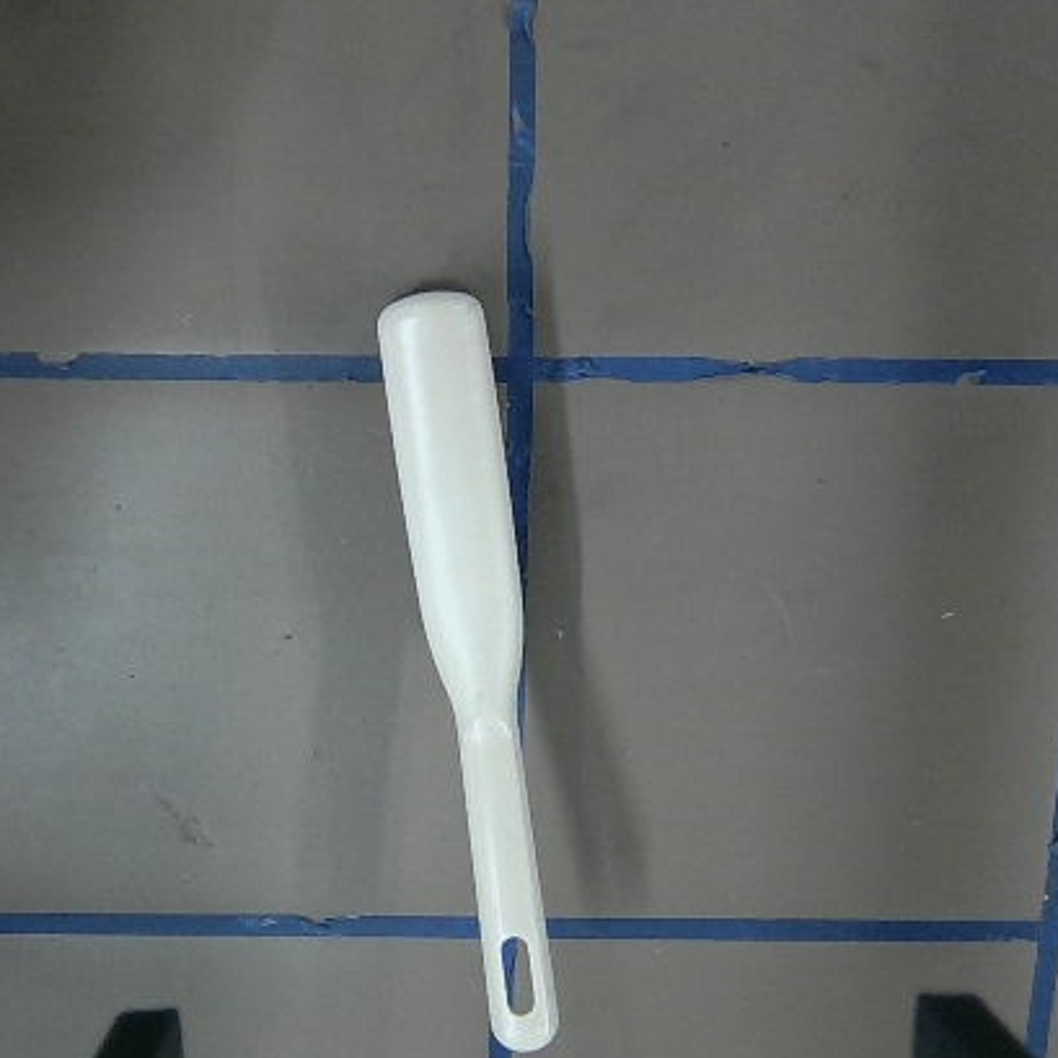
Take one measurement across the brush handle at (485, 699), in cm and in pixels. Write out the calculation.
Real size ~ 28.3 cm
Edges: (426, 293), (536, 1045)
Size in the image = sqrt((536 - 426)**2 + (1045 - 293)**2) = 760 px
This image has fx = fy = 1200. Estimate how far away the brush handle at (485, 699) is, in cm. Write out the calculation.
Depth = focal length * real size / size in the image = 1200 * 28.3 / 760 = 44.7 cm
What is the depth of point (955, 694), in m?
0.50
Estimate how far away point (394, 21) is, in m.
0.45
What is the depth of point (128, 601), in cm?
49.5
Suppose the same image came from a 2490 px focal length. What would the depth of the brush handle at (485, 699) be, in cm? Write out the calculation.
Depth = focal length * real size / size in the image = 2490 * 28.3 / 760 = 92.7 cm
